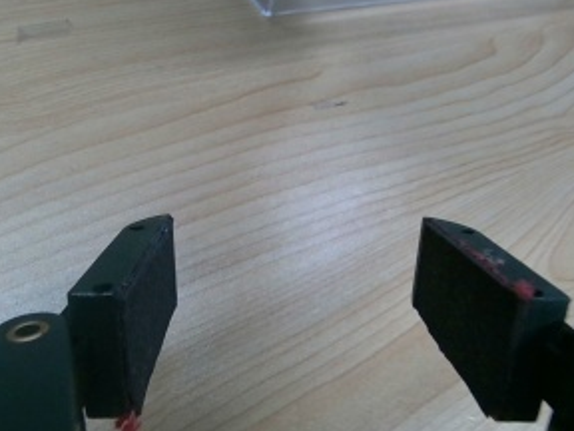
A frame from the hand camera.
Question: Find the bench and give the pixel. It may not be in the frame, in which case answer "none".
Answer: <252, 134>

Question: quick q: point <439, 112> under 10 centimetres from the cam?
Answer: no

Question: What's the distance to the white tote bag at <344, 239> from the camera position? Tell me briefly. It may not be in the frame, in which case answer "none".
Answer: none

